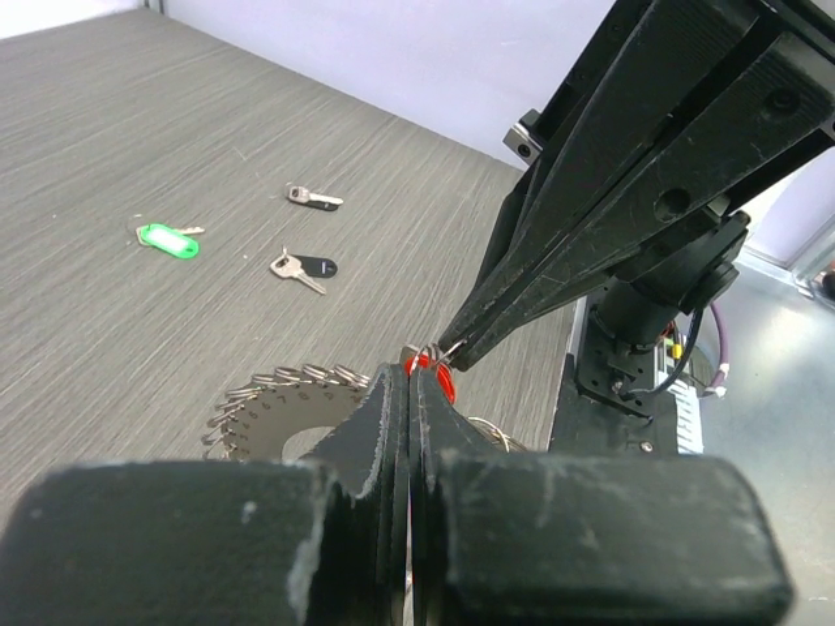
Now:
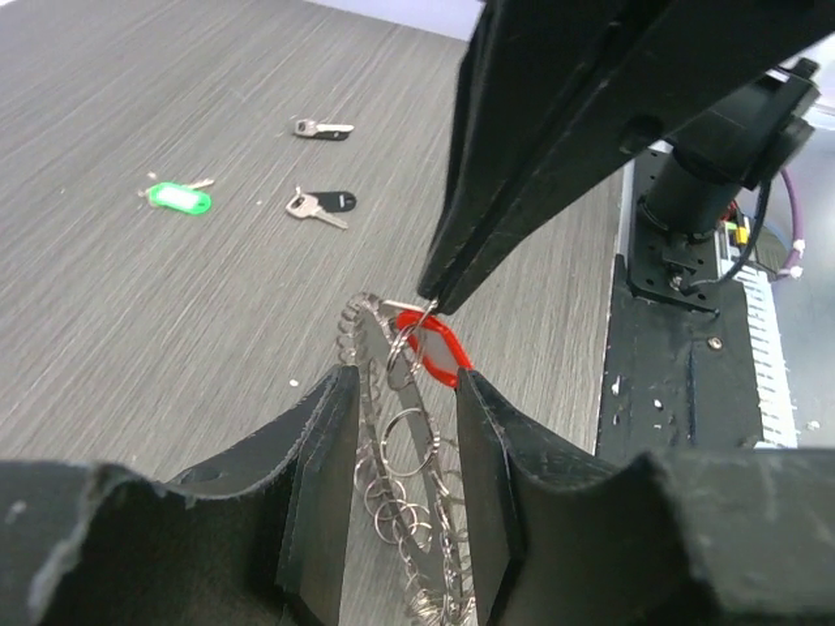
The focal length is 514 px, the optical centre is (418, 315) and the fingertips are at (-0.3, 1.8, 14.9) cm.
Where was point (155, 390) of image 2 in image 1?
[116, 424]
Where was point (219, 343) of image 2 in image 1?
[187, 386]
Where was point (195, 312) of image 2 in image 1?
[167, 352]
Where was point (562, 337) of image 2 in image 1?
[512, 424]
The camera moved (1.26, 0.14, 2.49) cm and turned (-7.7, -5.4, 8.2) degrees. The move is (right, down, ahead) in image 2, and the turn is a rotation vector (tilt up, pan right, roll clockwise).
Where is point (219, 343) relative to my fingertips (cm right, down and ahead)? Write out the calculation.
Same point in image 1: (187, 386)
Lens distortion: small
Without the rotation = (187, 386) rotated by (7.7, 5.4, -8.2) degrees = (252, 343)
Parallax in x = 252 - 219 = 33 px
Pixels from centre = 252 - 418 = -166 px
Depth = (focal length * move right - pixels from centre * move ahead) / parallax = (514 * 1.26 - (-166) * 2.49) / 33 = (647.64 - (-413.34)) / 33 = 1060.98 / 33 = 32.2 cm
Right of the camera = (x - centre x) * depth / focal length = (219 - 418) * 32.2 / 514 = -12.5 cm
Down from the camera = (y - centre y) * depth / focal length = (343 - 315) * 32.2 / 514 = 1.8 cm
Offset = (right, down, depth) - fingertips = (-12.5, 1.8, 32.2) - (-0.3, 1.8, 14.9) = (-12.2, 0.0, 17.3) cm
Between the fingers? no
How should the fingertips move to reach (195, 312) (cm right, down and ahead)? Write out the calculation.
Same point in image 1: (167, 352)
Lens distortion: small
Without the rotation = (167, 352) rotated by (7.7, 5.4, -8.2) degrees = (228, 313)
Parallax in x = 228 - 195 = 33 px
Pixels from centre = 228 - 418 = -190 px
Depth = (focal length * move right - pixels from centre * move ahead) / parallax = (514 * 1.26 - (-190) * 2.49) / 33 = (647.64 - (-473.1)) / 33 = 1120.74 / 33 = 34.0 cm
Right of the camera ≈ -14.9 cm
Down from the camera ≈ -0.2 cm
Offset = (right, down, depth) - fingertips = (-14.9, -0.2, 34.0) - (-0.3, 1.8, 14.9) = (-14.6, -2.0, 19.1) cm
Between the fingers? no
